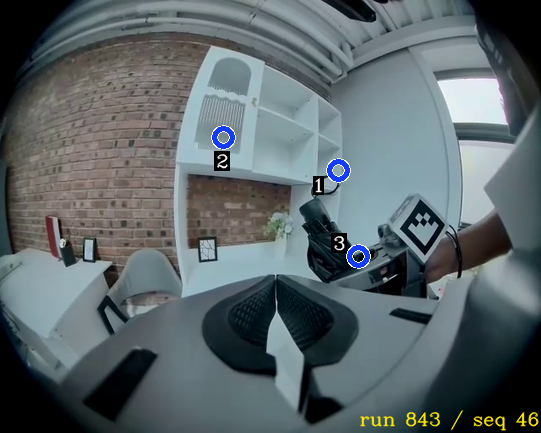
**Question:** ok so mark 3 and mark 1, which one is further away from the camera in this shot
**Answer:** mark 1

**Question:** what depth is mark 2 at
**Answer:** 444 mm

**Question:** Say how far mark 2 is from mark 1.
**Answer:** 820 mm

